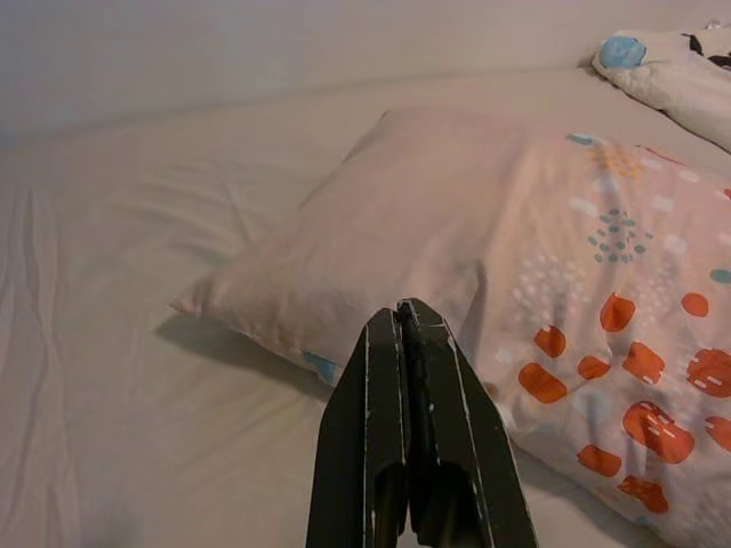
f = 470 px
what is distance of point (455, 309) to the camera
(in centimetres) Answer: That's 34.5 cm.
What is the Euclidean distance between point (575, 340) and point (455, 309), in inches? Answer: Just about 3.4 in.
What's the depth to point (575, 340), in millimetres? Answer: Estimated at 330 mm.
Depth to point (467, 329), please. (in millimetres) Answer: Around 341 mm.
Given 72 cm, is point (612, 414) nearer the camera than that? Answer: Yes
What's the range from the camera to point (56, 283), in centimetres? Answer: It's 53.1 cm away.
